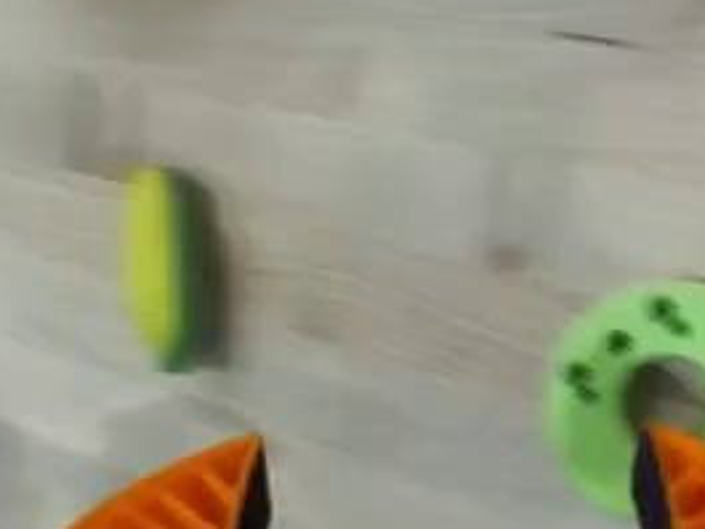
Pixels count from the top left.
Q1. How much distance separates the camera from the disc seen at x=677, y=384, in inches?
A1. 14.0 in

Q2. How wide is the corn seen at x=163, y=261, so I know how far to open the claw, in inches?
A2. 1.6 in

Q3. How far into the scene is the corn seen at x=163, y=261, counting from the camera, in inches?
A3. 16.6 in

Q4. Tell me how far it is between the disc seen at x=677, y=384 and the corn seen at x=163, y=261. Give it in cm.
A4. 22.3 cm

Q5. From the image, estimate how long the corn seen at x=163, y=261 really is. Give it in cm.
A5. 8.8 cm

